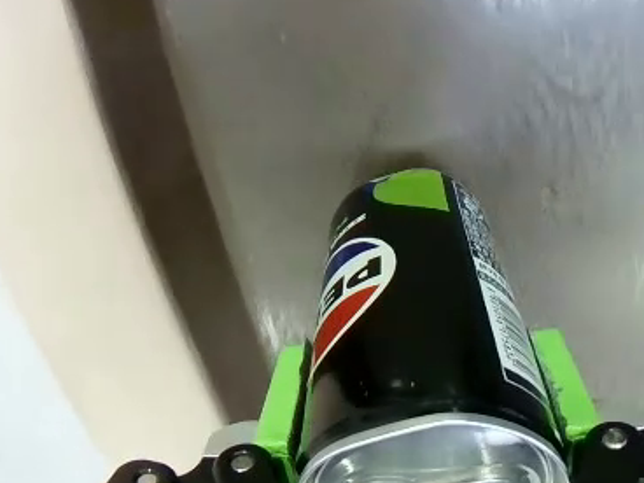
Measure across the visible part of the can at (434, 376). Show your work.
Physical size: about 4.6 cm
Opposite edges: (311, 366), (545, 386)
Size in the image = sqrt((545 - 311)^2 + (386 - 366)^2) = 235 px
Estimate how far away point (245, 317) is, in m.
0.237
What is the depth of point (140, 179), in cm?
19.2
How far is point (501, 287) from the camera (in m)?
0.142
